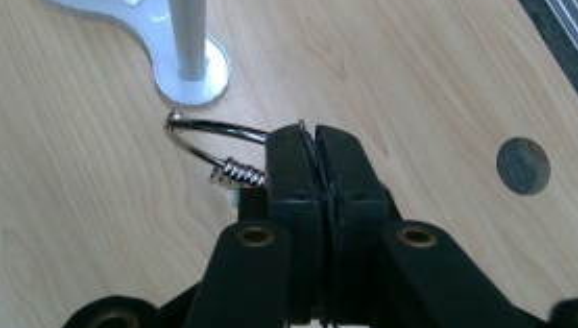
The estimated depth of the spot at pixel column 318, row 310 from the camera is 8.9 centimeters.
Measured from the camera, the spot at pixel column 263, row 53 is 36.4 centimeters away.
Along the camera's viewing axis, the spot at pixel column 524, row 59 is 40.9 centimeters out.
